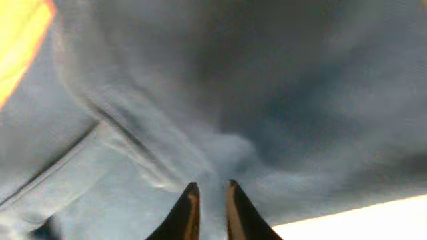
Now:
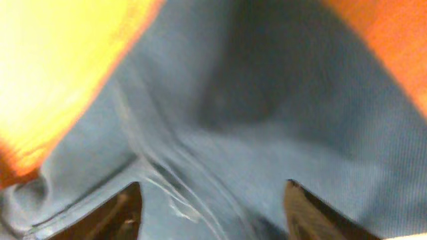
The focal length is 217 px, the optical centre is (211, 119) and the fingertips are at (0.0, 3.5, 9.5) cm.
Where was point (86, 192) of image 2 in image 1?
[38, 171]
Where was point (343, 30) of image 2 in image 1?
out of view
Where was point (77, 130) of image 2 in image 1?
[20, 96]
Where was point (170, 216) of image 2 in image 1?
[145, 188]
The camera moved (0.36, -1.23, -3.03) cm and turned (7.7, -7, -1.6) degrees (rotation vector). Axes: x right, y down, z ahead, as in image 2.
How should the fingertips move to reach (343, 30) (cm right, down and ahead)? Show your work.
In image 1: out of view, so can't triangulate
Depth: about 12.4 cm
Right of the camera: about 7.7 cm
Down from the camera: about -5.1 cm
Offset = (right, down, depth) - fingertips = (7.7, -5.1, 12.4) - (0.0, 3.5, 9.5) = (7.7, -8.6, 2.9) cm
Between the fingers? no
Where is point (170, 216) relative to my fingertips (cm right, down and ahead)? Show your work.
In image 1: (145, 188)
Lens distortion: small
Corrected for the turn = (145, 188) rotated by (-7.7, 7, 1.6) degrees = (168, 217)
Parallax in x = 168 - 170 = -2 px, too small to triangulate
Depth: about 20.7 cm
Right of the camera = (x - centre x) * depth / focal length = (170 - 211) * 20.7 / 217 = -3.9 cm
Down from the camera = (y - centre y) * depth / focal length = (216 - 119) * 20.7 / 217 = 9.3 cm
Offset = (right, down, depth) - fingertips = (-3.9, 9.3, 20.7) - (0.0, 3.5, 9.5) = (-3.9, 5.8, 11.2) cm
Between the fingers? no
